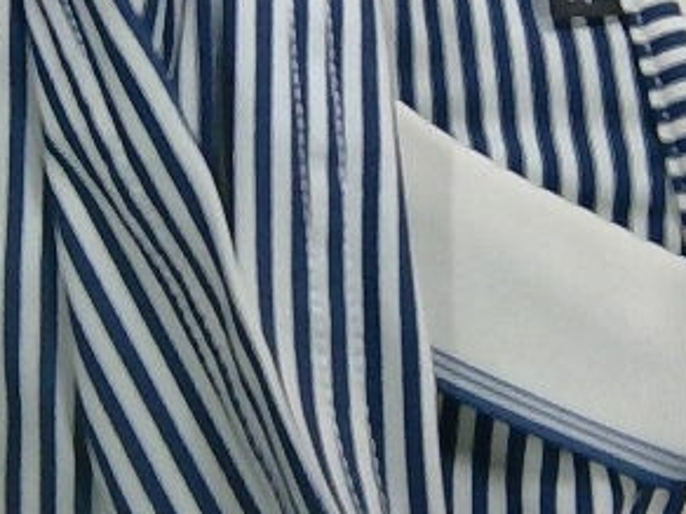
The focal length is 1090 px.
Question: Guess how far the surface at <346, 336> is from the lens.
Options: 35.2 centimeters | 18.0 centimeters
Answer: 18.0 centimeters

Question: What is the depth value of the surface at <494, 451>?
Options: 19.6 centimeters | 12.6 centimeters | 8.1 centimeters
Answer: 19.6 centimeters

Question: From the camera, how far is the surface at <76, 212>?
Options: 8.5 centimeters | 18.3 centimeters
Answer: 18.3 centimeters

Question: At what distance from the camera does the surface at <41, 156> appear?
Options: 10.0 centimeters | 19.1 centimeters | 2.8 centimeters | 5.3 centimeters
Answer: 19.1 centimeters

